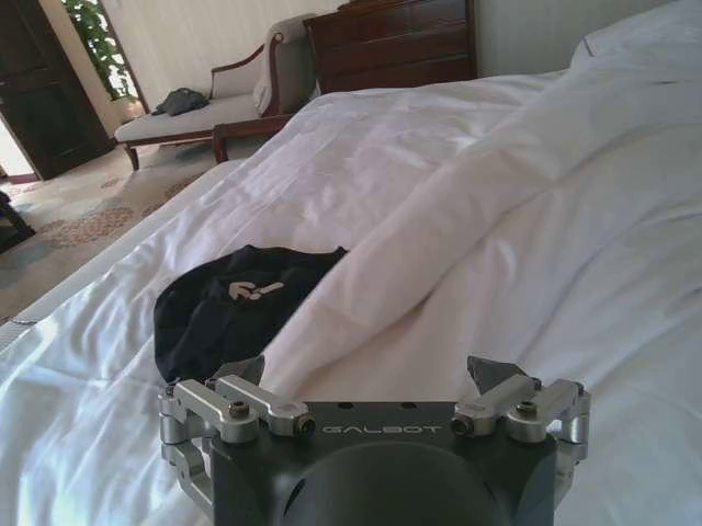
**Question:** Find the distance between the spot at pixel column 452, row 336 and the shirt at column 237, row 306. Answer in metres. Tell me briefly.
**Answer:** About 0.308 m.

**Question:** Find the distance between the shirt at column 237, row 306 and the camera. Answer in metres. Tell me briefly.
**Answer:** Close to 0.558 m.

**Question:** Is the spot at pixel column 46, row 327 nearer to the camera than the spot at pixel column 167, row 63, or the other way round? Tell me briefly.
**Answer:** Closer: the spot at pixel column 46, row 327

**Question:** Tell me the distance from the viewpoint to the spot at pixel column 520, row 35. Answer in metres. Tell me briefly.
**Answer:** About 3.064 m.

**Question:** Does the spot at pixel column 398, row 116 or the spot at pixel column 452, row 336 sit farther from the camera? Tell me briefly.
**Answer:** Looks like the spot at pixel column 398, row 116.

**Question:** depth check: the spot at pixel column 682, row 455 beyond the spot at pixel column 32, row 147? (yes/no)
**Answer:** No

